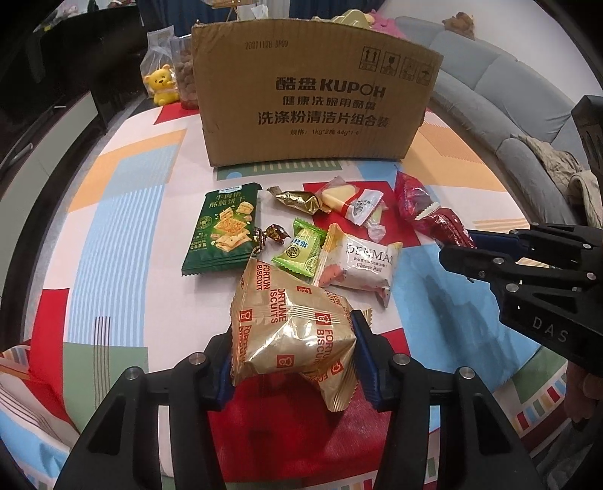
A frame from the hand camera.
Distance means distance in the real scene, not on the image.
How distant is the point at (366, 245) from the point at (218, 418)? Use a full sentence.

distance from the point at (218, 418) to the point at (366, 245) is roughly 152 mm

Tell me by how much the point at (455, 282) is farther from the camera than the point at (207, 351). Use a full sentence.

Relative to the point at (207, 351), the point at (455, 282) is further back by 94 mm.

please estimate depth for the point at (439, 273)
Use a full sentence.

Along the camera's viewing axis, the point at (439, 273) is 179 mm out.

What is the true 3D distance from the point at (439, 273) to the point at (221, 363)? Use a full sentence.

In the real scene, the point at (439, 273) and the point at (221, 363) are separated by 187 mm, point to point.

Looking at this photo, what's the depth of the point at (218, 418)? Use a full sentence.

In this image, the depth of the point at (218, 418) is roughly 114 mm.

